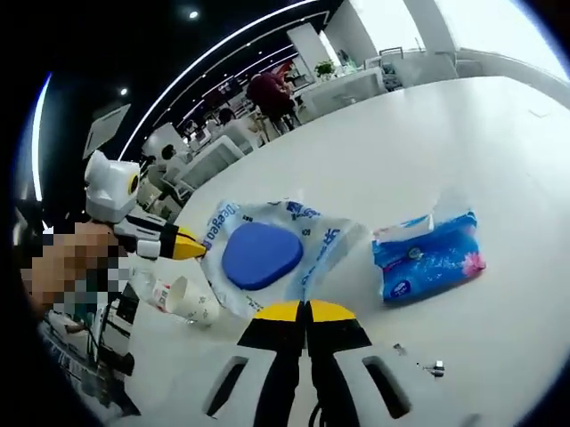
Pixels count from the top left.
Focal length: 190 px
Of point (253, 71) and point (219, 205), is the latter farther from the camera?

no

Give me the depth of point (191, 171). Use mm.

1000 millimeters

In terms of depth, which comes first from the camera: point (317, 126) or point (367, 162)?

point (367, 162)

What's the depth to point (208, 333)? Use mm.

272 millimeters

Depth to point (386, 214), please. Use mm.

280 millimeters

